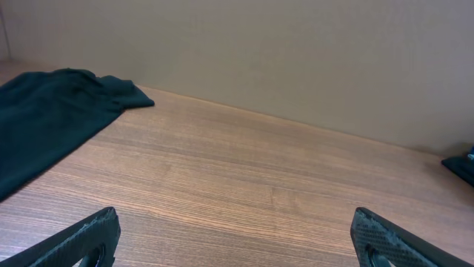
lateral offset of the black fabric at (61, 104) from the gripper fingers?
About 30.0 centimeters left, I think.
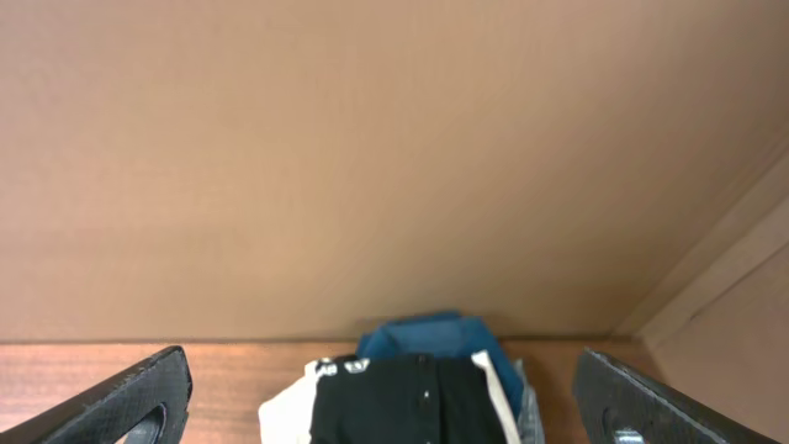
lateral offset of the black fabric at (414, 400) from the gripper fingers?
About 2.0 centimeters right, I think.
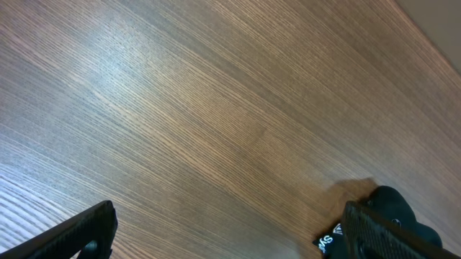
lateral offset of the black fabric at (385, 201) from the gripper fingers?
About 23.3 centimeters right, I think.
